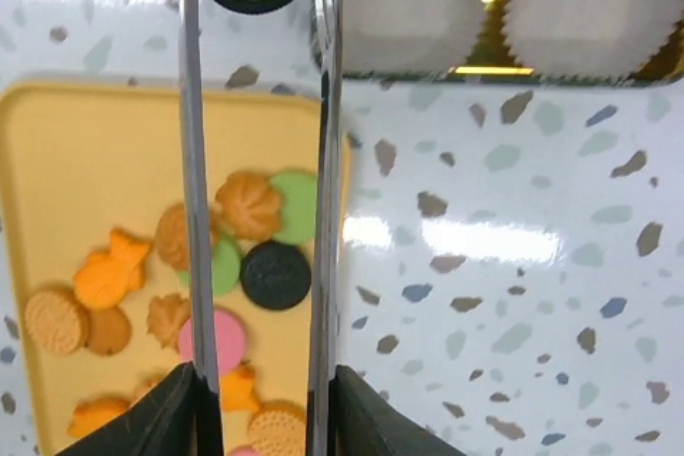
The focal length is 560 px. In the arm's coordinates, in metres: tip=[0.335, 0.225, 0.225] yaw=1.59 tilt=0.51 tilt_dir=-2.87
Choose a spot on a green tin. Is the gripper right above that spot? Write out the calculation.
Green tin: pixel (517, 17)
Where the gripper would land: (316, 215)
Offset right in the image ≈ 0.094 m
Offset up in the image ≈ 0.103 m
Image right, in the arm's axes = (cos(yaw), sin(yaw)) = (cos(1.59), sin(1.59)) = (-0.019, 1.000)
Image up, in the arm's axes = (-sin(yaw), cos(yaw)) = (-1.000, -0.019)
Move = offset right × image right + offset up × image up = 0.094 × (-0.019, 1.000) + 0.103 × (-1.000, -0.019) = (-0.105, 0.092) m
New position = tip + move = (0.335, 0.225) + (-0.105, 0.092) = (0.230, 0.317) m
Distance to move = √((-0.105)² + 0.092²) = 0.140 m
Lined up (within 0.02 m)? 0.140 ≥ 0.02, so no
